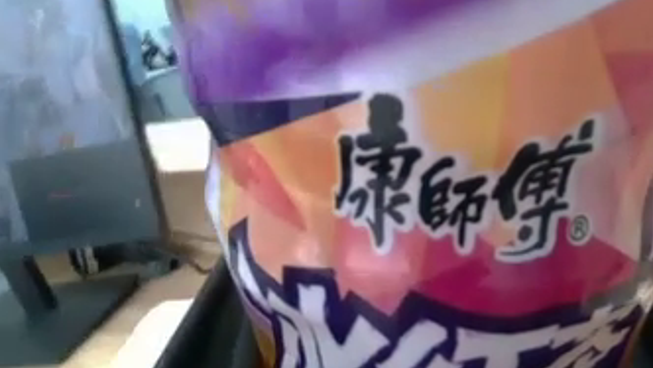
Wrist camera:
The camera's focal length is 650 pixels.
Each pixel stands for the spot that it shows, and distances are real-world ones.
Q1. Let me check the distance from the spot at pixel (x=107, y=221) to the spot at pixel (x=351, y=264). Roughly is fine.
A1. approx 26 inches

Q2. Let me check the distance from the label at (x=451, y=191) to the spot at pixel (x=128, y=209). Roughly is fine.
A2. approx 26 inches

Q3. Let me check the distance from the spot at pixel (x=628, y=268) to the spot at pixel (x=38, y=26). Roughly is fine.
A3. approx 28 inches

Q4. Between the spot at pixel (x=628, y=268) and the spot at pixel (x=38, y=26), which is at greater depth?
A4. I think the spot at pixel (x=38, y=26).

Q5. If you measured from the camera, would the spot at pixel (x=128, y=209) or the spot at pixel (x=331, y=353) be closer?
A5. Should be the spot at pixel (x=331, y=353).

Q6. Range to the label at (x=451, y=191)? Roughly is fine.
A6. 2 inches.

